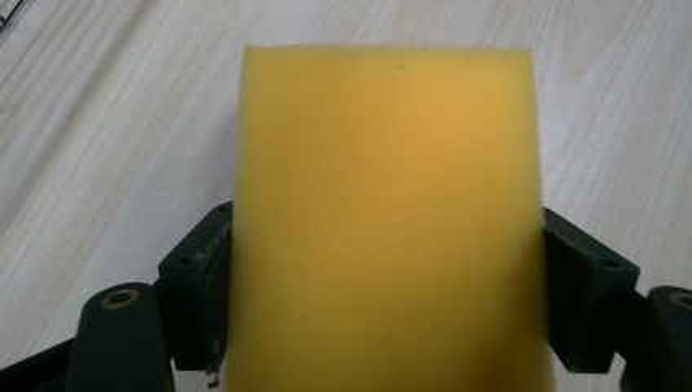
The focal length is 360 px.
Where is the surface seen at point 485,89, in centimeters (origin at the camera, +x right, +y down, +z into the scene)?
(3.1, -2.4, 7.8)

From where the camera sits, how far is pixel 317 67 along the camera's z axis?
0.077 meters

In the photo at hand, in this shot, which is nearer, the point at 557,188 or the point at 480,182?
the point at 480,182

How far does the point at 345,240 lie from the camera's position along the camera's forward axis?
0.072 metres

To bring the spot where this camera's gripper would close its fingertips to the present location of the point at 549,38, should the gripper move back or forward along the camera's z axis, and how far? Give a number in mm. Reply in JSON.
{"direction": "forward", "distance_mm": 18}

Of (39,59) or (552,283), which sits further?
(39,59)

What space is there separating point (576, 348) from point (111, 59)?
0.517ft

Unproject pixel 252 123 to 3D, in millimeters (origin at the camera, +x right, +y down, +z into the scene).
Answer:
(-20, -16, 77)

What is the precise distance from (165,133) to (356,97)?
76 millimetres

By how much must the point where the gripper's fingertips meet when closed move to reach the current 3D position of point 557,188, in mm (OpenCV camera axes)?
(64, -10, 9)

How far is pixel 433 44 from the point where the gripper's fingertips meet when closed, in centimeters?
6.8

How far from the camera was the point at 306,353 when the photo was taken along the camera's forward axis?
0.231ft

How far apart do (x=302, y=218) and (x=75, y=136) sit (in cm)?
9.5

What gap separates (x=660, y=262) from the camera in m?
0.121

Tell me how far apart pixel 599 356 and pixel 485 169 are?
1.70 inches

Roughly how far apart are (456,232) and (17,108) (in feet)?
0.473

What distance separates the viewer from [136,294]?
0.064m

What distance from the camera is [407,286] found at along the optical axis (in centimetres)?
7.2

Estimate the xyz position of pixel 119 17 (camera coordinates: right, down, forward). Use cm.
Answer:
(-8.0, -6.3, 12.4)

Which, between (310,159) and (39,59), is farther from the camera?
(39,59)

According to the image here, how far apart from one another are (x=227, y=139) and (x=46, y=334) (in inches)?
3.18

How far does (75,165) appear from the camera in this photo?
115 mm

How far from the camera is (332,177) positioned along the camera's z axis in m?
0.074

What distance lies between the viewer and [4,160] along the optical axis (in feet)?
0.375

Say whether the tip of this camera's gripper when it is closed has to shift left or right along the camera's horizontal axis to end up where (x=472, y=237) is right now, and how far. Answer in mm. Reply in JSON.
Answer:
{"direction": "right", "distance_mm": 17}
